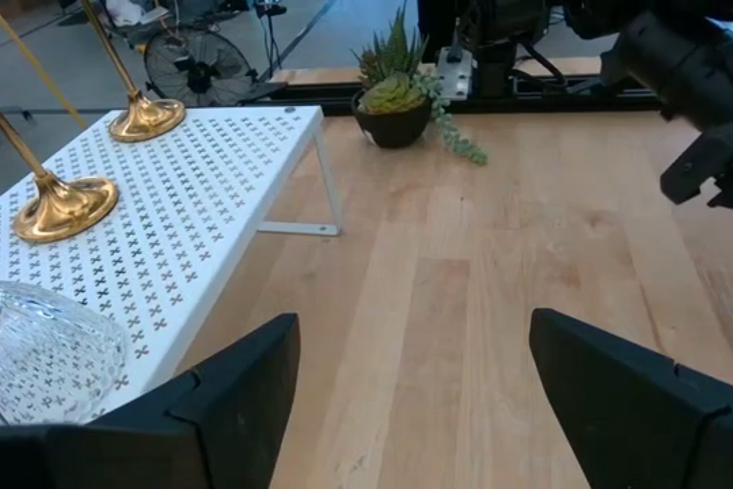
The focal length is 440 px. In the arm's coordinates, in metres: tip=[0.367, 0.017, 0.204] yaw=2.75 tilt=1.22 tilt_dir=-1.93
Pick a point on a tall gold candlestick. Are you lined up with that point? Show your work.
Tall gold candlestick: at (71, 205)
Spot straight below the gripper: below the picture
Offset right in the picture ≈ -0.212 m
Offset up in the picture ≈ 0.163 m
Picture right, in the arm's axes = (cos(yaw), sin(yaw)) = (cos(2.75), sin(2.75)) = (-0.924, 0.382)
Picture up, in the arm's axes = (-sin(yaw), cos(yaw)) = (-0.382, -0.924)
Move = offset right × picture right + offset up × picture up = -0.212 × (-0.924, 0.382) + 0.163 × (-0.382, -0.924) = (0.134, -0.232) m
Target = tip + move = (0.367, 0.017) + (0.134, -0.232) = (0.501, -0.215) m
Length of the move = √(0.134² + (-0.232)²) = 0.268 m
Lined up (within 0.02 m)? 0.268 ≥ 0.02, so no
